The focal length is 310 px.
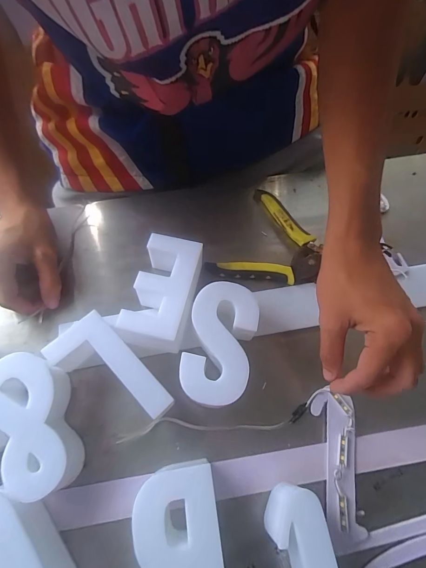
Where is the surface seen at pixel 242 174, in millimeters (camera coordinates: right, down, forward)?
(44, -162, 459)

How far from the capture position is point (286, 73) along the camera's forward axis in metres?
0.409

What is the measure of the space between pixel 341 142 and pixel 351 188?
0.042m

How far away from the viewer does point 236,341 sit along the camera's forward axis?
28.0cm

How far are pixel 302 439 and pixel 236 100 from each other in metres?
0.439

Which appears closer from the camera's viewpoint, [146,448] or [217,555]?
[217,555]

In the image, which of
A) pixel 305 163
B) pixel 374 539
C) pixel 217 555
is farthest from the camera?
pixel 305 163

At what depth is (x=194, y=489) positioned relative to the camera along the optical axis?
0.228 metres

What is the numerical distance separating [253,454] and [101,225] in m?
0.301

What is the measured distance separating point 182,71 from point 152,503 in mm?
358

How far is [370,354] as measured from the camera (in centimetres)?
23.1

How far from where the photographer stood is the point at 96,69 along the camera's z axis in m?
0.321

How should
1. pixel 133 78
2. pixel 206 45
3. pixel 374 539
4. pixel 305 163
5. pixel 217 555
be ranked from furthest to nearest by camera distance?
pixel 305 163 > pixel 133 78 > pixel 206 45 > pixel 374 539 > pixel 217 555

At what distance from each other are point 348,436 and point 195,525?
151 millimetres

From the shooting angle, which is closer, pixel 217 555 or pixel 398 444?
pixel 217 555

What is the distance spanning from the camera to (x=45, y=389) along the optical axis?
252 mm

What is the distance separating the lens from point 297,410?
0.294 metres

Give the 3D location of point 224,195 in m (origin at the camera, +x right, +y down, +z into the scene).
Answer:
(0.017, -0.134, 0.471)

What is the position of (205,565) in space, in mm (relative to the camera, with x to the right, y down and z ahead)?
(-5, 190, 210)

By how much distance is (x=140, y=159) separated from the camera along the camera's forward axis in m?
0.392

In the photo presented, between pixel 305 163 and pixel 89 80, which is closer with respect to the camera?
pixel 89 80

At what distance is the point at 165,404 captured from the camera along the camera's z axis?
25.6cm

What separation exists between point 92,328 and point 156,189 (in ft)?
0.714
